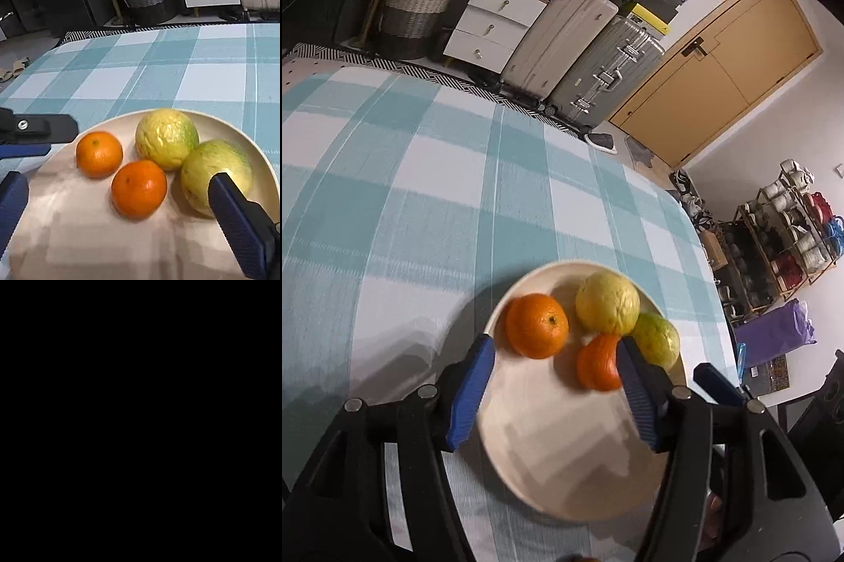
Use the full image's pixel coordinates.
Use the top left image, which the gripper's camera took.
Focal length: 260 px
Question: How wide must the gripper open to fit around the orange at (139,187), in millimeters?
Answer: 41

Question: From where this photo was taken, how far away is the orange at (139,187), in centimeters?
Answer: 17.6

